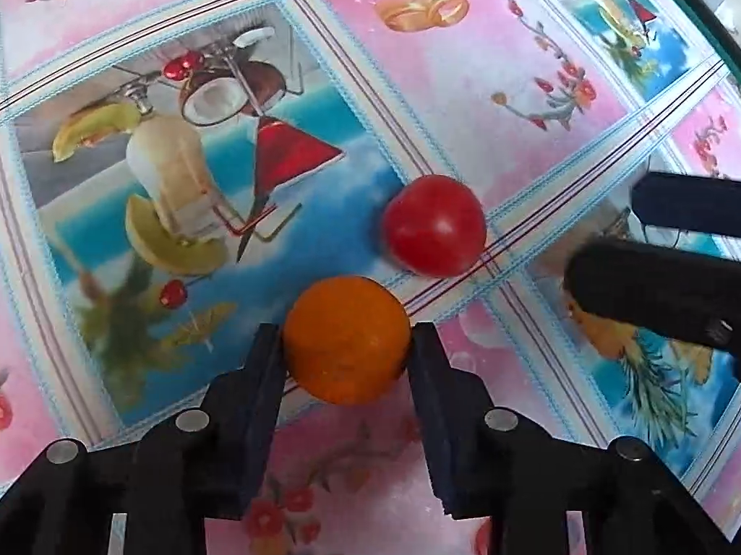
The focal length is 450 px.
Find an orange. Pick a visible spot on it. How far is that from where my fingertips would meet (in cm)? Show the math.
Where the fingertips would meet: pixel (343, 336), depth ≈ 13.1 cm
Orange: pixel (345, 332), depth ≈ 10.8 cm
Forward = object depth − fingertip depth = 10.8 − 13.1 = -2.3 cm
Right of the fingertips ≈ 0.0 cm
Down from the fingertips ≈ -0.7 cm
Distance = √(forward² + right² + down²) = √((-2.3)² + 0.0² + (-0.7)²) = 2.4 cm
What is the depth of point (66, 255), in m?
0.129
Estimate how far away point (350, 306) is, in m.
0.111
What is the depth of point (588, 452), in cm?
7.0
